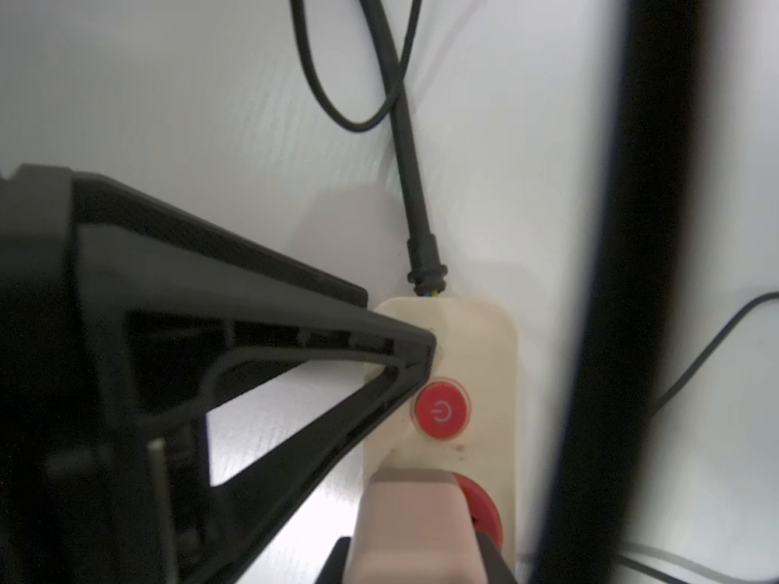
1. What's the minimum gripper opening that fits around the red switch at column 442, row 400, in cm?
1.5 centimetres
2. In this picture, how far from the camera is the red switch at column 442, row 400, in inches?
4.3 inches
